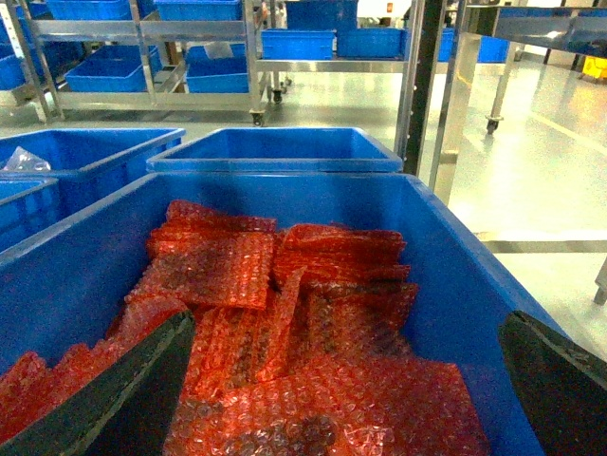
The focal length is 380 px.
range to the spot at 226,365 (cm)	28.9
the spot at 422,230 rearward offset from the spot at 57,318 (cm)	9.6
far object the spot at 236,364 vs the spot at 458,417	spot at 236,364
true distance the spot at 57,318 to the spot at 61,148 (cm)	81.2
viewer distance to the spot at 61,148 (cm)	93.6
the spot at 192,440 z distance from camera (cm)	22.1
